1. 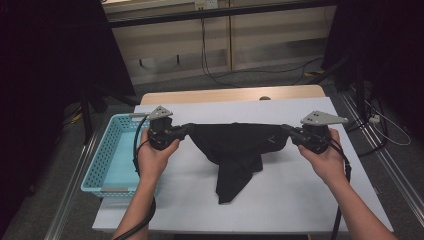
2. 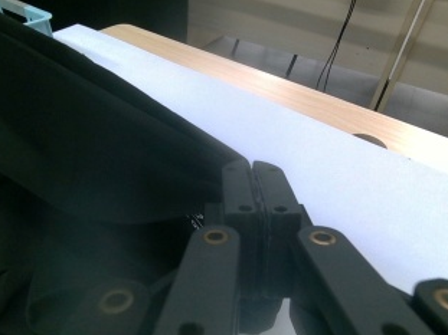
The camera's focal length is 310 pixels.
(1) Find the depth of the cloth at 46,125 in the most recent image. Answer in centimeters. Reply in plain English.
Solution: 17.2 centimetres, roughly.
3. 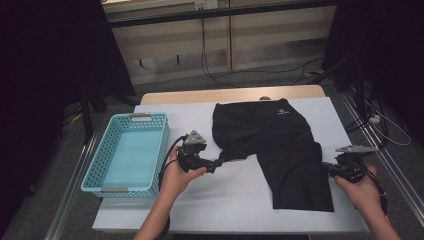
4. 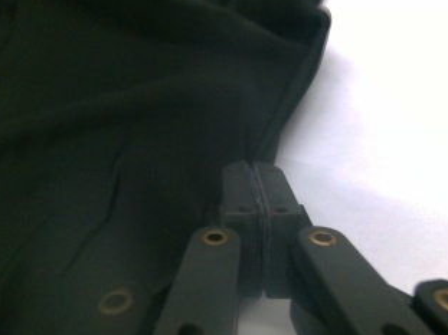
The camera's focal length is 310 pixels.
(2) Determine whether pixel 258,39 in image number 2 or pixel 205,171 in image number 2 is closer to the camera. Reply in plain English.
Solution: Pixel 205,171 in image number 2, by the look of it.
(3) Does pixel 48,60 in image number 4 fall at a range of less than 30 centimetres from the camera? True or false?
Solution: True.
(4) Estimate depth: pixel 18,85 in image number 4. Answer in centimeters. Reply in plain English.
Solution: 16.2 centimetres or so.
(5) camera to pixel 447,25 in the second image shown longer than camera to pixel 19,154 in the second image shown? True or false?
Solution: True.
